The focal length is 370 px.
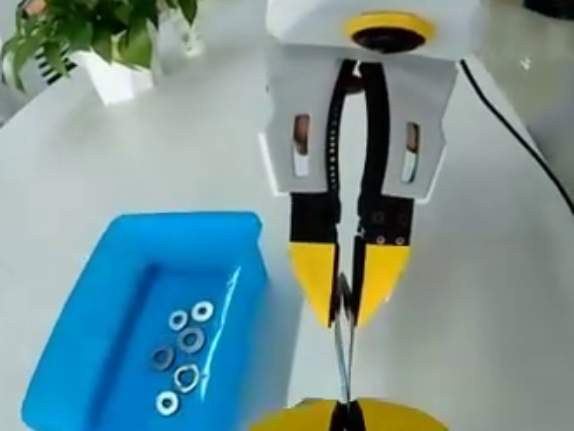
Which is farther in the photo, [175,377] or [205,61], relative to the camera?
[205,61]

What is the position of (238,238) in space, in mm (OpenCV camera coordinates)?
(-32, 15, 242)

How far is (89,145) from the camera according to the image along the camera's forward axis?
1.666 ft

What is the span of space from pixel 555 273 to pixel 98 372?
1.085 feet

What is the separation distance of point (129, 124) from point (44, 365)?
0.426 meters

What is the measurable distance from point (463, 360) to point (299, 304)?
0.363 ft

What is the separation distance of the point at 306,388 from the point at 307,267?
8.1 centimetres

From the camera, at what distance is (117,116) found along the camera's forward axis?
57.0 cm

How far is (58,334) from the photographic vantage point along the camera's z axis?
0.192 m

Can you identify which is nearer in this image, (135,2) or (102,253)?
(102,253)

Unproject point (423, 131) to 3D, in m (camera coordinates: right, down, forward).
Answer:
(0.058, -0.037, 0.150)

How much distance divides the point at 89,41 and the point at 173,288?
0.421 metres

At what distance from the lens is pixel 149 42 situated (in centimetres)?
50.9

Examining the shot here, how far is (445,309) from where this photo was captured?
8.38 inches

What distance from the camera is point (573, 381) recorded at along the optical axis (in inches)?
6.01

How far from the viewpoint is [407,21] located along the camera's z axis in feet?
0.289

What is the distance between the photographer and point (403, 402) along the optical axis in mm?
175

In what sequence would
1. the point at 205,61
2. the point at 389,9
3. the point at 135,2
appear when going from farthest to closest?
the point at 205,61 → the point at 135,2 → the point at 389,9

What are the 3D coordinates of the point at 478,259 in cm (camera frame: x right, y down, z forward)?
(13.5, 3.0, 23.5)

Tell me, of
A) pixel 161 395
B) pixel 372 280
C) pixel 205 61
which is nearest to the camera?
pixel 372 280

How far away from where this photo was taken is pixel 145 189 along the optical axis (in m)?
0.379

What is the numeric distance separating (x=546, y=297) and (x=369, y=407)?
7.12 inches

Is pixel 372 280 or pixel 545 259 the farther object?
pixel 545 259
